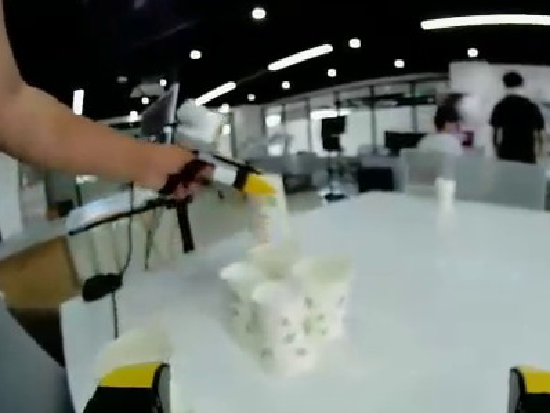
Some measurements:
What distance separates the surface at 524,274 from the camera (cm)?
35.0 centimeters
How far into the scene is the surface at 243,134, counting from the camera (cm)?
548.8 centimeters
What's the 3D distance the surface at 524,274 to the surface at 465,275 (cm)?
11.5 centimeters
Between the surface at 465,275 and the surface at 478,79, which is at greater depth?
The surface at 478,79
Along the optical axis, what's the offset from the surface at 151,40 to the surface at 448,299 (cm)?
-24.5 centimeters
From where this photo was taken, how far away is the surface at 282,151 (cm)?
535.2 centimeters
